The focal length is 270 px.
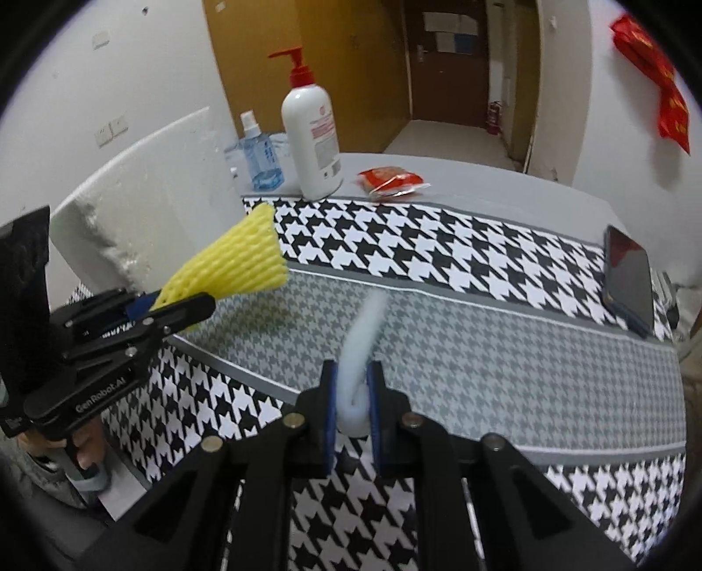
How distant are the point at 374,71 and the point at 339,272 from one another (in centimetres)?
231.3

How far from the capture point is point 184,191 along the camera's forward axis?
19.6cm

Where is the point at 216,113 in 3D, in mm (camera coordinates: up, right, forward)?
(1080, -790, 1141)

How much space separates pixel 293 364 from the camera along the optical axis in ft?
0.608

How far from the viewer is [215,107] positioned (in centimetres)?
111.6

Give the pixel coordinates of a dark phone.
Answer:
(628,277)

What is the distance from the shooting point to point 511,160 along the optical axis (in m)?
2.035

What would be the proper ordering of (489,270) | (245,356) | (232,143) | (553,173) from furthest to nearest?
1. (232,143)
2. (553,173)
3. (489,270)
4. (245,356)

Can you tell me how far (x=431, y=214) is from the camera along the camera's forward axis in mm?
276

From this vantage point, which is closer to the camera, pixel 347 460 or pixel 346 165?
pixel 347 460

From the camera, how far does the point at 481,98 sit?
2403 mm

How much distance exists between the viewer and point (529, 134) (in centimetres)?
171.8

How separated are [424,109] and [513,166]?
5.435 feet

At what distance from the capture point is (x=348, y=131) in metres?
1.520

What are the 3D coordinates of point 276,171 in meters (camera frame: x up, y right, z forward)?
(0.193, -0.114, 0.365)

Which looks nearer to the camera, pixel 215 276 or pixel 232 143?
pixel 215 276

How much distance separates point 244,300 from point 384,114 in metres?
2.538

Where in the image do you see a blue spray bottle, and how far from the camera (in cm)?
(259, 150), 33.0 cm

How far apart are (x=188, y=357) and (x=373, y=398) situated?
0.185 meters
